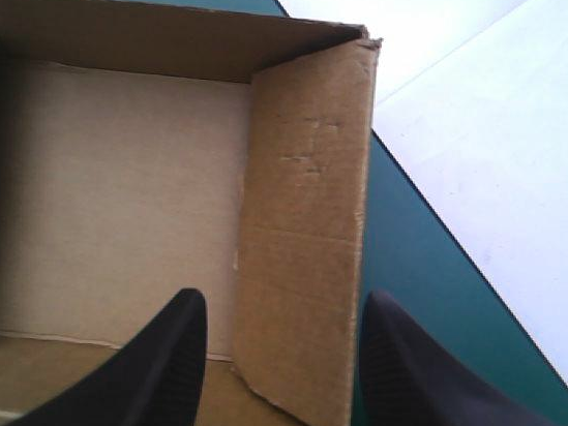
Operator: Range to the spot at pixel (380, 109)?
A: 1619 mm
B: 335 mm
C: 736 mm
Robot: B
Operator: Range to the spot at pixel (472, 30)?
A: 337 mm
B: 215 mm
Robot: A
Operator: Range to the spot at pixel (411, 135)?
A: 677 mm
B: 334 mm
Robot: B
